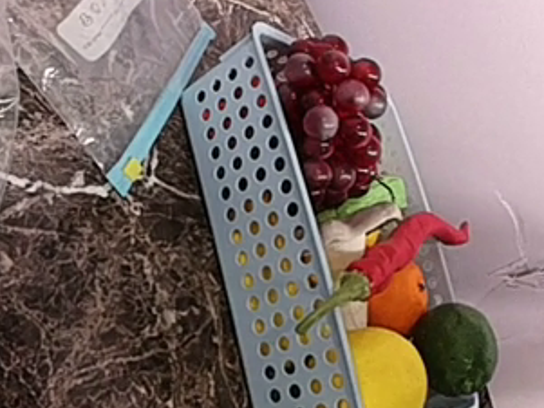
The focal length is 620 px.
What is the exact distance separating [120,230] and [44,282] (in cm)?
6.7

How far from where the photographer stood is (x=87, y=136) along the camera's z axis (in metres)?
0.35

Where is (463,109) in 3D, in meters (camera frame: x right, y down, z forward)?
(0.238, -0.120, 0.744)

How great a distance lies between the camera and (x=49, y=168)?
324mm

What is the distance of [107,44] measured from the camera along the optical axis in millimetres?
391

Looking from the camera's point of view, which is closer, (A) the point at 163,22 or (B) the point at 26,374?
(B) the point at 26,374

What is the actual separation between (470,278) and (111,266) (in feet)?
1.81

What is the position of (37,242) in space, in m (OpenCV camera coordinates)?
(-0.119, 0.018, 0.298)

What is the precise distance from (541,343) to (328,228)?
503mm

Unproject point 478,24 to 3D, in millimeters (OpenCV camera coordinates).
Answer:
(256, -222, 719)

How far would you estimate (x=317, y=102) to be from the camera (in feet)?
1.22

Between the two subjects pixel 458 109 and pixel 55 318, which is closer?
pixel 55 318

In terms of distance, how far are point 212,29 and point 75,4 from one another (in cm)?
17.7

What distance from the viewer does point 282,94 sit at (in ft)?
1.26

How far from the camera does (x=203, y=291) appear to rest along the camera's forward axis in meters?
0.39

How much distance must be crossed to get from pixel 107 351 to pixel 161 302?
0.175ft

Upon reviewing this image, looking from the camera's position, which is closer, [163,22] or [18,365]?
[18,365]

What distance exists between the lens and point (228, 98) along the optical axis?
410 millimetres

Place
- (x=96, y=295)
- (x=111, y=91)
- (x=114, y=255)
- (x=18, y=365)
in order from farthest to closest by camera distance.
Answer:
(x=111, y=91) → (x=114, y=255) → (x=96, y=295) → (x=18, y=365)

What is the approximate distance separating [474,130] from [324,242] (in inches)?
17.93

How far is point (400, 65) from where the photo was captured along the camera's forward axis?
77.8 cm

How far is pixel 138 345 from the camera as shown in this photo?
0.33m

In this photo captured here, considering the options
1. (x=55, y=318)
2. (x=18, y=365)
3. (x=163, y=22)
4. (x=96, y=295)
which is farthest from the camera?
(x=163, y=22)
